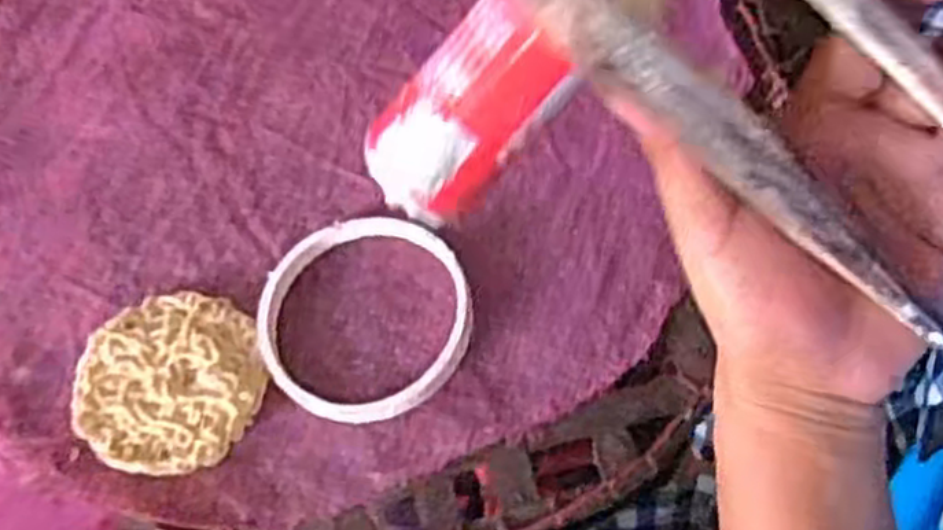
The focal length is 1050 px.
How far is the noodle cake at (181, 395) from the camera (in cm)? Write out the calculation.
Edge pixels: (71, 383), (269, 383)
Real size ≈ 8.1 cm
Size in the image = 269 − 71 = 198 px
Depth = focal length × real size ÷ size in the image = 1050 × 8.1 ÷ 198 = 43.0 cm
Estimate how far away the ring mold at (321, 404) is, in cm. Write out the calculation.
Edge pixels: (255, 320), (474, 320)
Real size ≈ 9.2 cm
Size in the image = 474 − 255 = 219 px
Depth = focal length × real size ÷ size in the image = 1050 × 9.2 ÷ 219 = 44.1 cm
